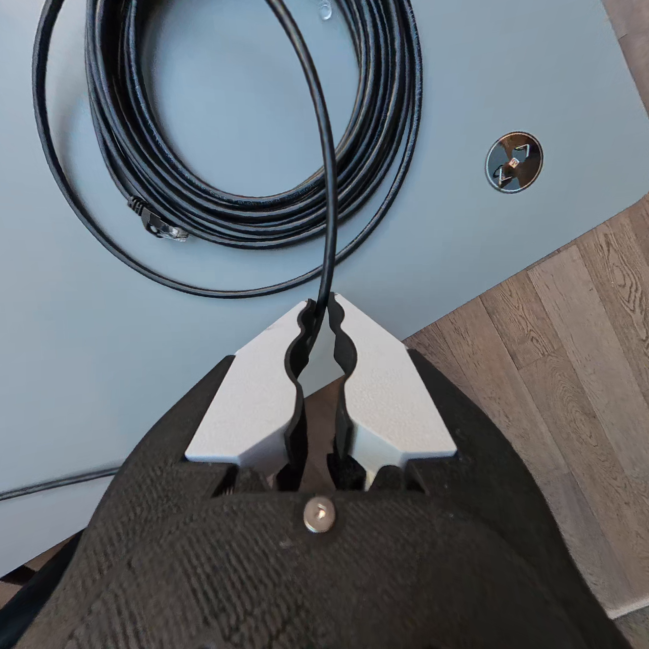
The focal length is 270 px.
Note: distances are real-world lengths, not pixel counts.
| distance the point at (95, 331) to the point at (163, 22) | 206 millimetres |
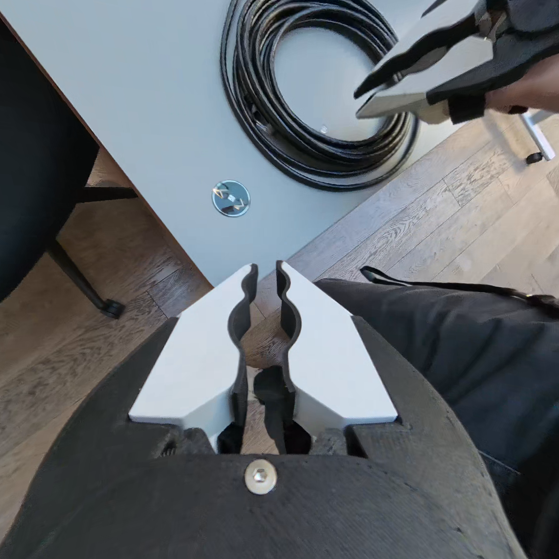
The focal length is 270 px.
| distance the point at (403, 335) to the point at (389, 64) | 264 millimetres |
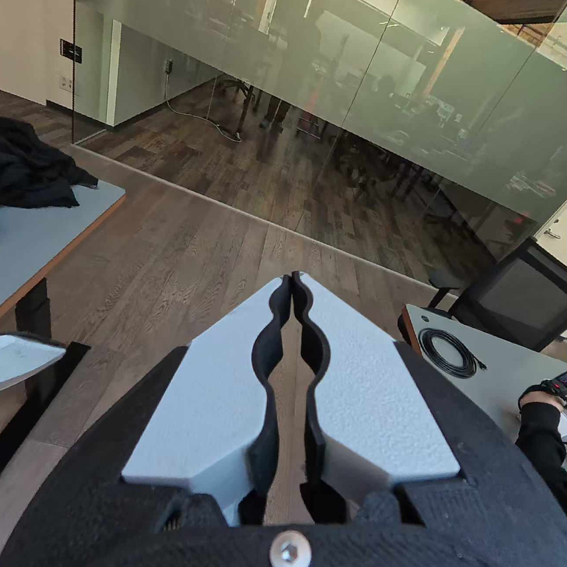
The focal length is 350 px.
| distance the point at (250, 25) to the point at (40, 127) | 1855 millimetres |
